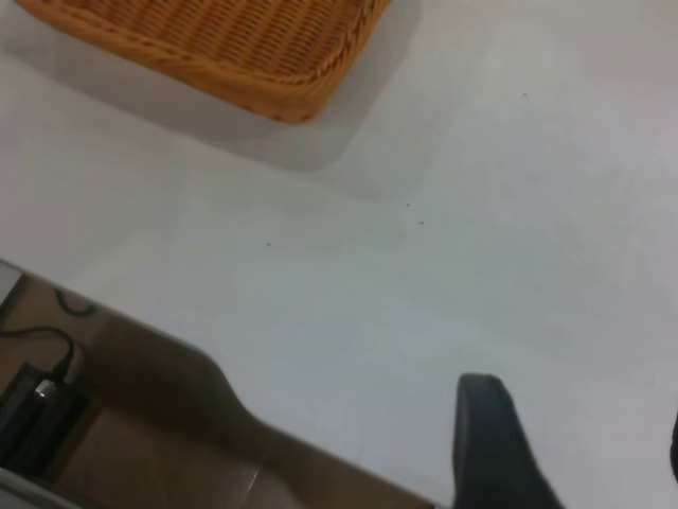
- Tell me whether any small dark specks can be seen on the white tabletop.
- Yes, there are a few small dark specks on the white surface.
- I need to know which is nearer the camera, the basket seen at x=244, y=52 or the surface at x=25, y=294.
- The basket seen at x=244, y=52.
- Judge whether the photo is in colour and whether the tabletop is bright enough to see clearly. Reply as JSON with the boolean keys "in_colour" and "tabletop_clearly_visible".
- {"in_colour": true, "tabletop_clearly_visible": true}
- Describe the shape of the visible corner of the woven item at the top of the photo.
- A rounded corner
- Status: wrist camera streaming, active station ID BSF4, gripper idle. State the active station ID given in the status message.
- BSF4
